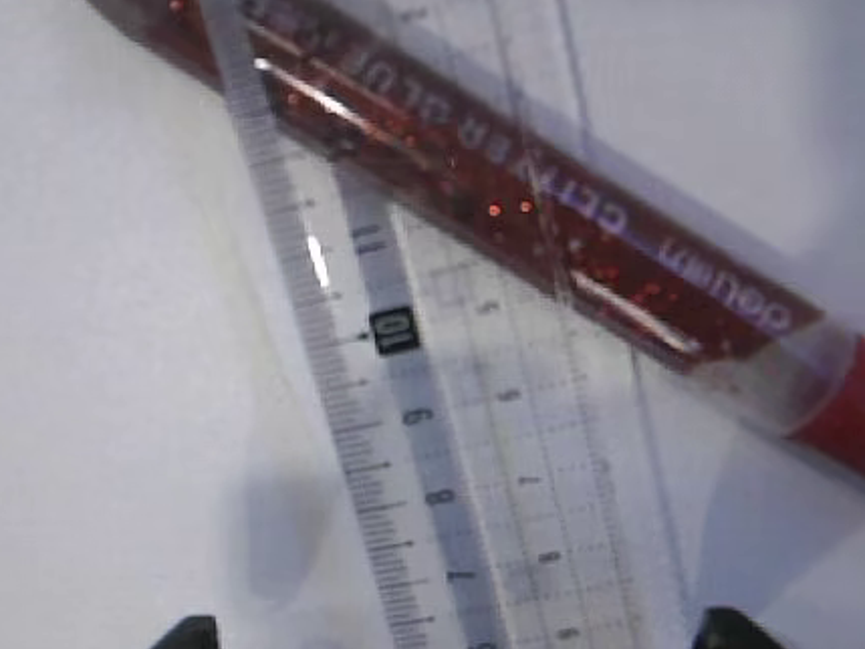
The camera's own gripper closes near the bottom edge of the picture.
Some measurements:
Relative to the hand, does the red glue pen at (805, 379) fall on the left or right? right
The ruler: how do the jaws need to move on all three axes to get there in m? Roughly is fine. right: 0.00 / up: 0.03 / forward: 0.00
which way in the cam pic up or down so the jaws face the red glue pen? up
